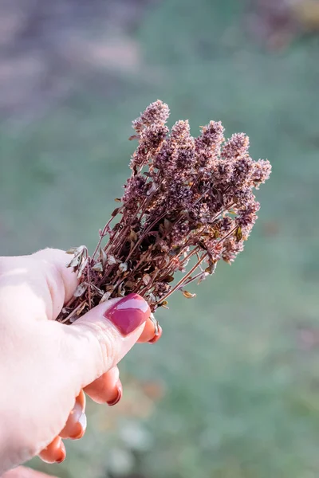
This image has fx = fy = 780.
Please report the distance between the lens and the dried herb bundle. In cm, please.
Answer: 31.3 cm
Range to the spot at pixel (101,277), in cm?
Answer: 33.0 cm
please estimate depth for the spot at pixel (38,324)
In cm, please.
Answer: 29.2 cm
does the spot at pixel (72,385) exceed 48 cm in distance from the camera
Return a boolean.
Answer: false
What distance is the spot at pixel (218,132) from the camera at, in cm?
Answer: 30.6 cm
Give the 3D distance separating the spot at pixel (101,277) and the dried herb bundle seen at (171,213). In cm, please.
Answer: 4.3 cm
